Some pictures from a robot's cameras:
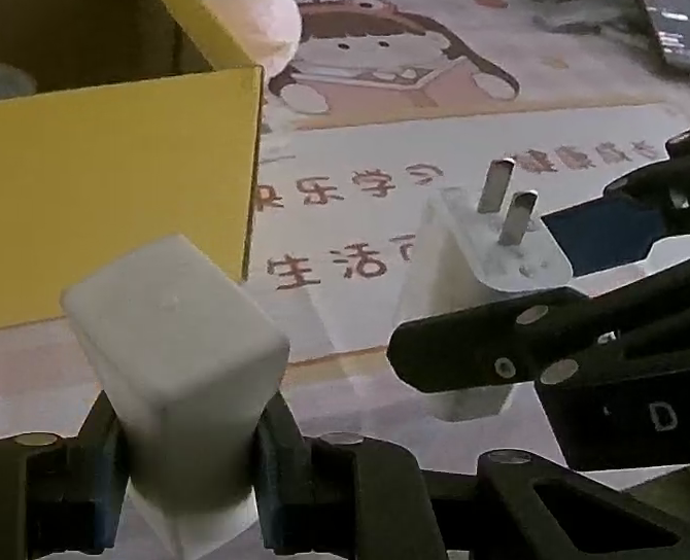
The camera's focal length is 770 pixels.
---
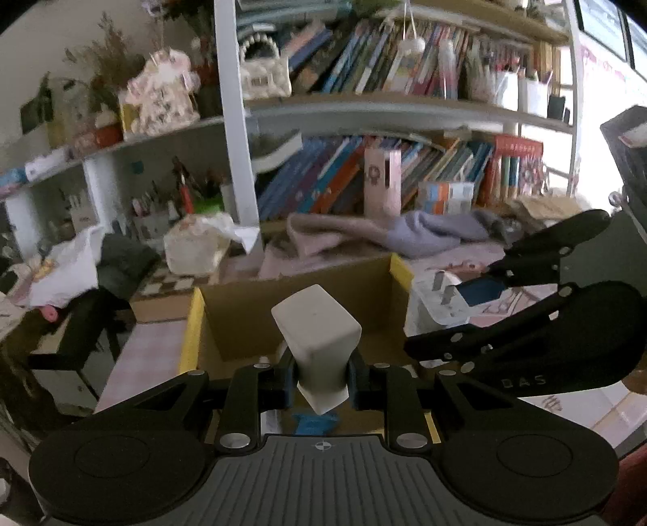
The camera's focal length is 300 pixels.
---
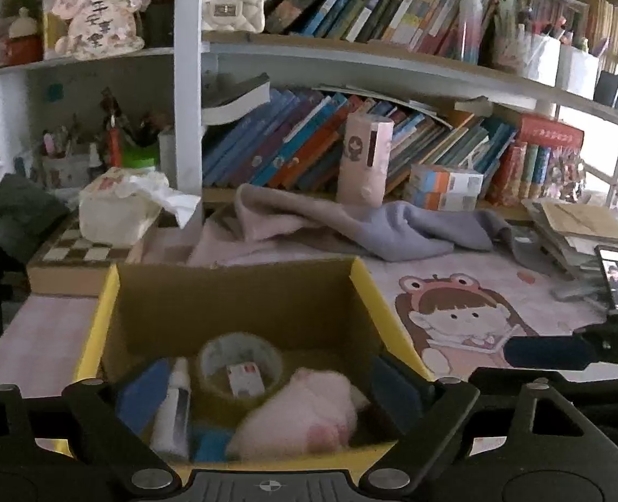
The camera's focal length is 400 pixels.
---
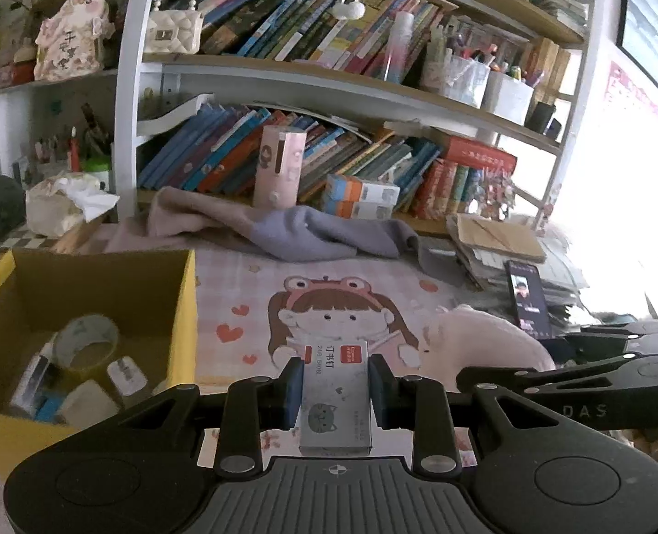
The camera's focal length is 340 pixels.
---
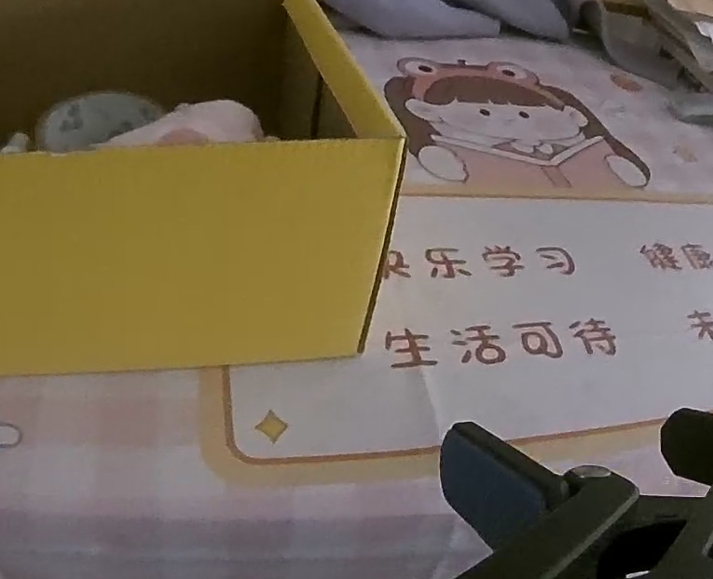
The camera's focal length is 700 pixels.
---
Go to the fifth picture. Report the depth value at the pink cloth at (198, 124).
30.3cm

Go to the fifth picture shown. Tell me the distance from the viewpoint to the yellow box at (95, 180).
23.3cm

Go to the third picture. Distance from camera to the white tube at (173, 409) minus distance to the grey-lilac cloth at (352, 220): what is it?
-31.7cm

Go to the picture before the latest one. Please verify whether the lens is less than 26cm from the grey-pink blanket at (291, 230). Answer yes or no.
no

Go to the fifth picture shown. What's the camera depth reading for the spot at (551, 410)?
33.4cm

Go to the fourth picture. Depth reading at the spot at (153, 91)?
67.5cm

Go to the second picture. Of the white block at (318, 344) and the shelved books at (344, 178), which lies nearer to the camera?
the white block

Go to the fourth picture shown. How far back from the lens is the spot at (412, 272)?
64.8cm

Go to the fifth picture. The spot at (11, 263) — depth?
24.7cm

